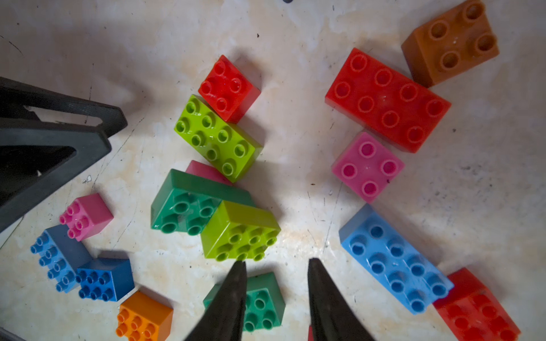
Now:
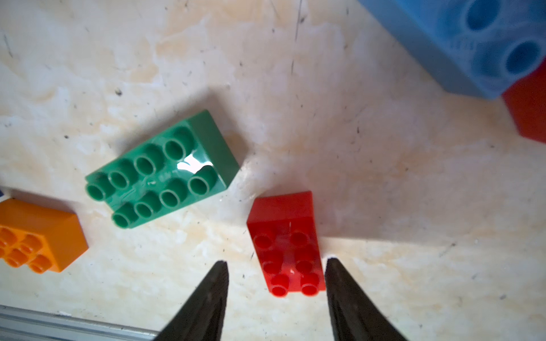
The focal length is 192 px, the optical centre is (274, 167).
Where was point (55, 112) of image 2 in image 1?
[190, 254]
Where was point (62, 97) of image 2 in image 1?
[197, 249]
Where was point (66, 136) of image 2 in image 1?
[190, 266]
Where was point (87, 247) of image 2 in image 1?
[169, 333]
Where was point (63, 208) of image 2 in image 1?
[167, 304]
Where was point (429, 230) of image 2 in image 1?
out of view
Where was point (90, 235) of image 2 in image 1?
[175, 325]
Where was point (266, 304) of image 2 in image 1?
out of view
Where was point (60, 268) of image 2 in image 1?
out of view
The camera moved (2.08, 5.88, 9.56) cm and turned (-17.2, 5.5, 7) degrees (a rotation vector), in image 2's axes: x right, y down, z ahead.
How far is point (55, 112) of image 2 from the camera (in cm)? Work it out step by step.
Same point in image 1: (190, 254)
Lens distortion: small, but non-square pixels can throw off triangulation
Depth ~ 10.0 cm
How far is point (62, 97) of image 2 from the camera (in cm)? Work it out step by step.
Same point in image 1: (197, 249)
Lens distortion: small, but non-square pixels can throw off triangulation
Depth ~ 9.6 cm
